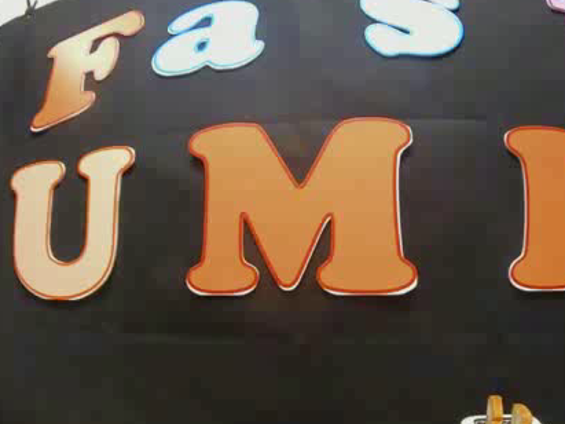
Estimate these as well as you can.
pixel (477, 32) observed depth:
74.4 cm
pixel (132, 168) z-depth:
78.1 cm
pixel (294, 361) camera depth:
66.7 cm
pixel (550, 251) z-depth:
63.3 cm
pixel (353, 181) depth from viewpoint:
69.0 cm
